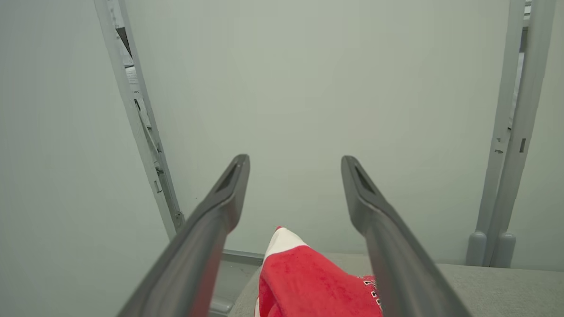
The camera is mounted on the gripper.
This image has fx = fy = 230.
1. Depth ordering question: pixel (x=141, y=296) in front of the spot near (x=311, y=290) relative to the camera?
Yes.
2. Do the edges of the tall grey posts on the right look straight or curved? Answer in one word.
Straight
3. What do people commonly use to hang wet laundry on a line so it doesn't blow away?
Clothes pegs
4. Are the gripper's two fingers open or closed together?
The gripper's fingers are open, with a gap between them.
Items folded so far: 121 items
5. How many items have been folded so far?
121 items
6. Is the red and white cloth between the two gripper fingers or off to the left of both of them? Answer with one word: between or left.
Between
